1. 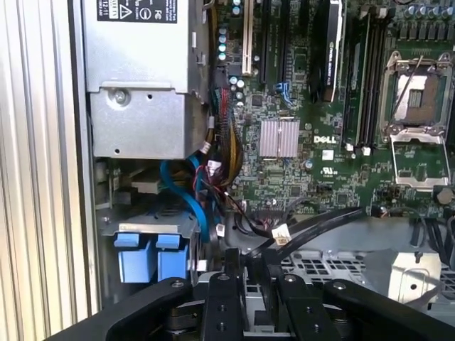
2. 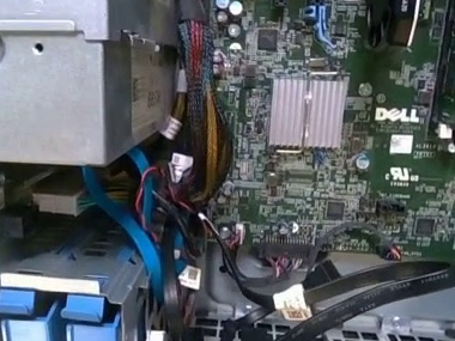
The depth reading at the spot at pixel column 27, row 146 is 167 millimeters.
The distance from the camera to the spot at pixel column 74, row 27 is 156 millimeters.
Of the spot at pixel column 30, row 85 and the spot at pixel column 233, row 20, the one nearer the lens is the spot at pixel column 30, row 85.
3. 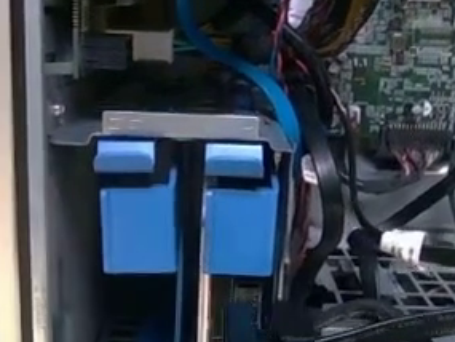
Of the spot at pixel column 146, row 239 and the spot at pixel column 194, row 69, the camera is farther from the spot at pixel column 194, row 69.
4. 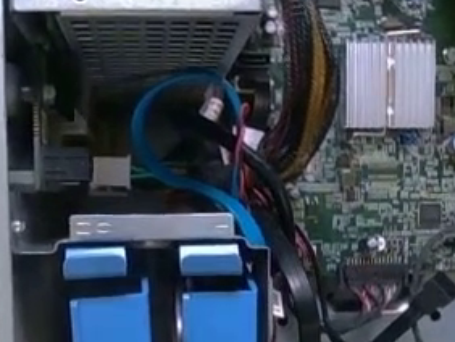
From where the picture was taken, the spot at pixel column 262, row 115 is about 287 millimeters away.
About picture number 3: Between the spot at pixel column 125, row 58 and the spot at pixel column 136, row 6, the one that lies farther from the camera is the spot at pixel column 136, row 6.
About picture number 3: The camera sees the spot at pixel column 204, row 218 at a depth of 182 millimeters.
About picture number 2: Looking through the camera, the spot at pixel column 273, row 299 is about 205 millimeters away.
